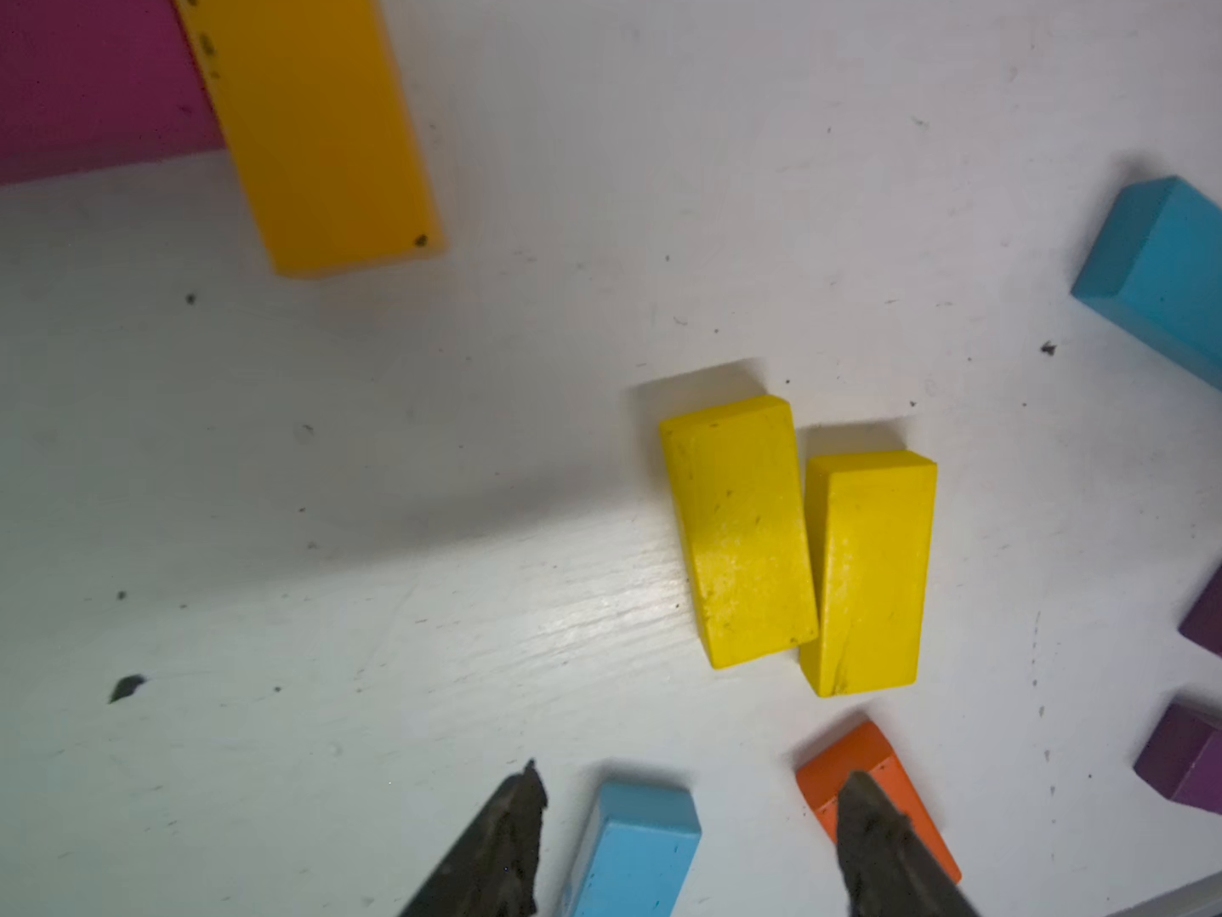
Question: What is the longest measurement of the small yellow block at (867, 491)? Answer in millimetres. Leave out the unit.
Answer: 62

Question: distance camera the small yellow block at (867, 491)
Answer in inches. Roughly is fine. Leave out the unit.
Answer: 6

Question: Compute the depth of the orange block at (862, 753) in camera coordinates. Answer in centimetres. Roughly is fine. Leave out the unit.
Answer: 17

